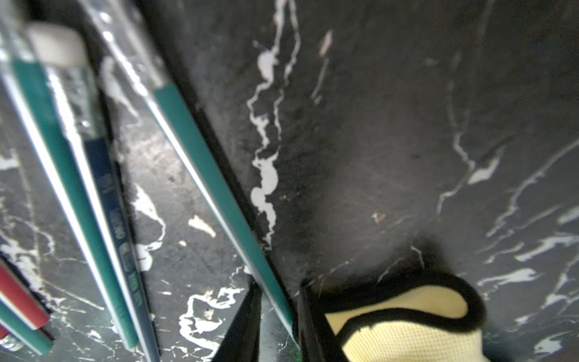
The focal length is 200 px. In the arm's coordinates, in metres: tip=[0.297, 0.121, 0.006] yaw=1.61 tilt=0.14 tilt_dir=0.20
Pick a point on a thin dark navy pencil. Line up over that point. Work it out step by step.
Thin dark navy pencil: pixel (108, 200)
Going straight down, the gripper lands at: (282, 299)
Offset right in the image ≈ -0.051 m
Offset up in the image ≈ 0.059 m
Image right, in the arm's axes = (cos(yaw), sin(yaw)) = (cos(1.61), sin(1.61)) = (-0.039, 0.999)
Image up, in the arm's axes = (-sin(yaw), cos(yaw)) = (-0.999, -0.039)
Move = offset right × image right + offset up × image up = -0.051 × (-0.039, 0.999) + 0.059 × (-0.999, -0.039) = (-0.057, -0.053) m
Goal = tip + move = (0.297, 0.121) + (-0.057, -0.053) = (0.240, 0.068) m
Length of the move = √((-0.057)² + (-0.053)²) = 0.078 m
Already lined up (within 0.02 m)? 0.078 ≥ 0.02, so no
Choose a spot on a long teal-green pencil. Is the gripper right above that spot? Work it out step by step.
Long teal-green pencil: pixel (68, 175)
Going straight down, the gripper lands at: (282, 299)
Offset right in the image ≈ -0.057 m
Offset up in the image ≈ 0.067 m
Image right, in the arm's axes = (cos(yaw), sin(yaw)) = (cos(1.61), sin(1.61)) = (-0.039, 0.999)
Image up, in the arm's axes = (-sin(yaw), cos(yaw)) = (-0.999, -0.039)
Move = offset right × image right + offset up × image up = -0.057 × (-0.039, 0.999) + 0.067 × (-0.999, -0.039) = (-0.065, -0.060) m
Goal = tip + move = (0.297, 0.121) + (-0.065, -0.060) = (0.232, 0.061) m
Length of the move = √((-0.065)² + (-0.060)²) = 0.088 m
Lined up (within 0.02 m)? 0.088 ≥ 0.02, so no
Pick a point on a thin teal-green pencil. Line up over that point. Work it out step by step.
Thin teal-green pencil: pixel (190, 147)
Going straight down, the gripper lands at: (282, 299)
Offset right in the image ≈ -0.023 m
Offset up in the image ≈ 0.075 m
Image right, in the arm's axes = (cos(yaw), sin(yaw)) = (cos(1.61), sin(1.61)) = (-0.039, 0.999)
Image up, in the arm's axes = (-sin(yaw), cos(yaw)) = (-0.999, -0.039)
Move = offset right × image right + offset up × image up = -0.023 × (-0.039, 0.999) + 0.075 × (-0.999, -0.039) = (-0.074, -0.026) m
Goal = tip + move = (0.297, 0.121) + (-0.074, -0.026) = (0.223, 0.095) m
Length of the move = √((-0.074)² + (-0.026)²) = 0.078 m
Already lined up (within 0.02 m)? 0.078 ≥ 0.02, so no
